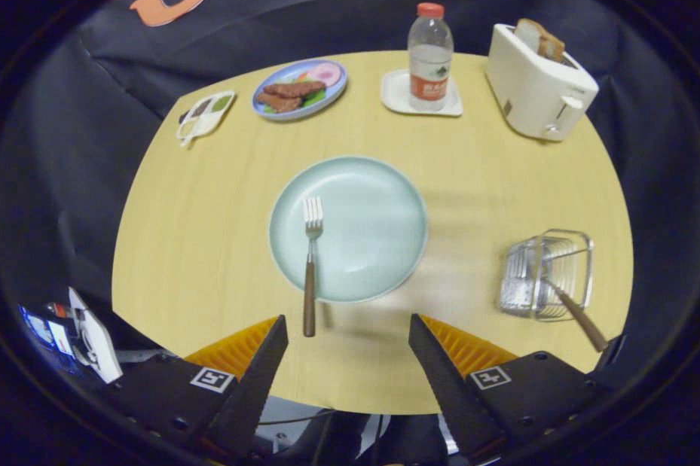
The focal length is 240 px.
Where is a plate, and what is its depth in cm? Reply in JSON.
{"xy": [373, 233], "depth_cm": 30.6}
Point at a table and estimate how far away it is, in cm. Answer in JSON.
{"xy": [200, 242], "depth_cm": 35.8}
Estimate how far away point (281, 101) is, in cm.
40.6
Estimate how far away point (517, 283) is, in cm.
22.2
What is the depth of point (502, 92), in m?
0.306
